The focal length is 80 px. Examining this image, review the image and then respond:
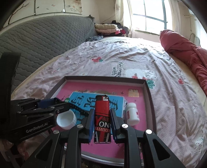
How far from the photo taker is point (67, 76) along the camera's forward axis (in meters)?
0.291

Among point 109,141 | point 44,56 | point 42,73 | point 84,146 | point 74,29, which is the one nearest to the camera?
point 109,141

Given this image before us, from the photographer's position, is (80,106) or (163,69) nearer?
(80,106)

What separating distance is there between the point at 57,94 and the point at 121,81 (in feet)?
0.750

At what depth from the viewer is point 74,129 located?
0.225ft

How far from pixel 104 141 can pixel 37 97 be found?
0.325 m

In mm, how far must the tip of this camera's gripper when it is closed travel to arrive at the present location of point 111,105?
75

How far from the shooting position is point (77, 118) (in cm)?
17.7

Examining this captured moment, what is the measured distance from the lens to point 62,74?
14.05 inches

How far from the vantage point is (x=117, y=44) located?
66.4 cm

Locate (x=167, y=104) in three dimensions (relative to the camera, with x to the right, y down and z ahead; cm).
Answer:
(19.6, 4.3, 17.8)

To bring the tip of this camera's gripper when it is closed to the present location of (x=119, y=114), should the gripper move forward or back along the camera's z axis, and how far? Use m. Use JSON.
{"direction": "forward", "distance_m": 0.049}

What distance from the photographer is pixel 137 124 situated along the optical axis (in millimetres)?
150

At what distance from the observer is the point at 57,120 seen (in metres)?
0.159

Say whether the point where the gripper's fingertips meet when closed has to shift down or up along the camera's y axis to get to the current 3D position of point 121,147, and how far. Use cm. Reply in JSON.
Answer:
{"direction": "down", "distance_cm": 7.2}

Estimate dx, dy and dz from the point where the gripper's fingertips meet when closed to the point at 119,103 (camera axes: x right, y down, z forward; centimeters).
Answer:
(4.3, -0.2, 7.2)

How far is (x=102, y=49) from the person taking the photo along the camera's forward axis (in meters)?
0.579

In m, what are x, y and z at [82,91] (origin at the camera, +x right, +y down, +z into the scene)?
(-0.065, 0.004, 0.252)

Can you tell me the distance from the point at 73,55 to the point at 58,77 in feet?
1.020

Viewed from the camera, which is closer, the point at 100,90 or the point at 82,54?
the point at 100,90

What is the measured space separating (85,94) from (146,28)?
11.556ft

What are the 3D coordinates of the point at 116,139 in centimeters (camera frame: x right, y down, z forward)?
(1.3, 4.6, 6.4)

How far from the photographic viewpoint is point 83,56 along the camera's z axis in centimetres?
50.6

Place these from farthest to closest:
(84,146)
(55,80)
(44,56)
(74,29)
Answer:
(74,29), (44,56), (55,80), (84,146)

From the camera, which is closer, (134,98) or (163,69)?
(134,98)

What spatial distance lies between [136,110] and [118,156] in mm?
101

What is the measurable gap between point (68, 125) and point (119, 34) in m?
1.884
